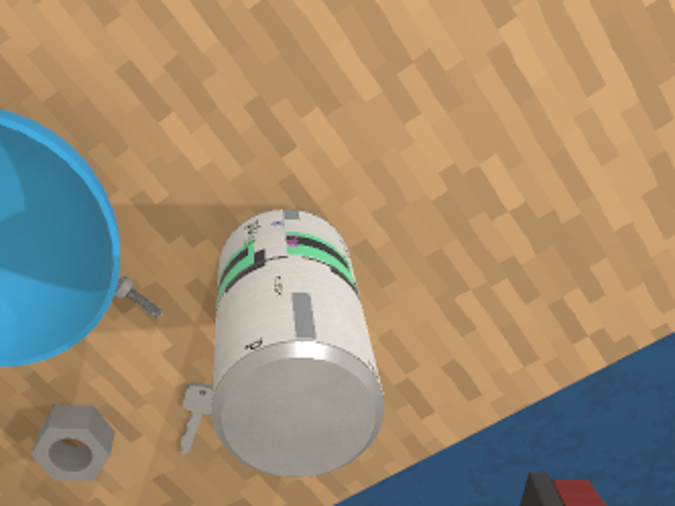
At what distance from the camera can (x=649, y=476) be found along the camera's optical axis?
1.668m

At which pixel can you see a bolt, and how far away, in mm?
(137, 297), 402 mm

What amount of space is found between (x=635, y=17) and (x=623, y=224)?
100 mm

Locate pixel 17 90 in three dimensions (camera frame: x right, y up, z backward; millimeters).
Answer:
(-145, 74, -355)

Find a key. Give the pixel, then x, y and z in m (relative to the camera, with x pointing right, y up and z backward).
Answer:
(198, 409), at (-0.078, -0.088, -0.445)

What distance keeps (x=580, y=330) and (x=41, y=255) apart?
283 millimetres

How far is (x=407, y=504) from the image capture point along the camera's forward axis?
1.651 m

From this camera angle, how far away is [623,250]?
1.403ft

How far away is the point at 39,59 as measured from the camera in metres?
0.350

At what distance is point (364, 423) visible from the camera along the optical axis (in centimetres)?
30.8

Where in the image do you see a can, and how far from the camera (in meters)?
[291,348], 0.291 meters

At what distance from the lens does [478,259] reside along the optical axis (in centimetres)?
42.1

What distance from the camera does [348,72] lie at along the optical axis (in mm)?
369

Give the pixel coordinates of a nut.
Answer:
[66, 454]

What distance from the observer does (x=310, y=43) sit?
14.21 inches

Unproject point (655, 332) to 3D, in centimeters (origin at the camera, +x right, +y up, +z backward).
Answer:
(16.6, -4.2, -45.4)
